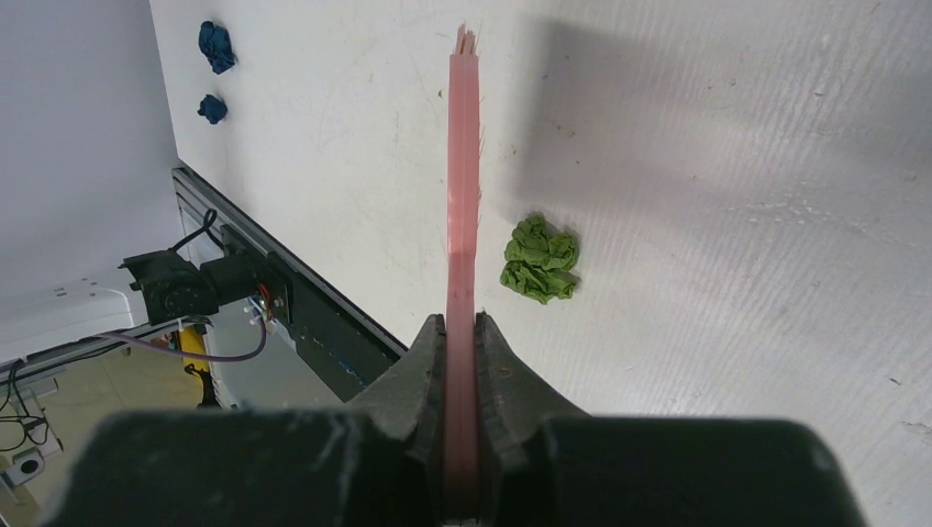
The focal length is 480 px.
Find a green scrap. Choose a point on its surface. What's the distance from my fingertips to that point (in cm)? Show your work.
Where the fingertips would meet: at (462, 324), depth: about 14.9 cm
Green scrap: at (542, 255), depth: about 28.2 cm
Forward = object depth - fingertip depth = 28.2 - 14.9 = 13.3 cm
Right of the fingertips: about 4.6 cm
Down from the fingertips: about -2.5 cm
Distance = sqrt(forward^2 + right^2 + down^2) = sqrt(13.3^2 + 4.6^2 + (-2.5)^2) = 14.3 cm
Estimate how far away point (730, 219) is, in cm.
21.8
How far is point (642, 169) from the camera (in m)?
0.24
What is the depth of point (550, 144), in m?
0.27
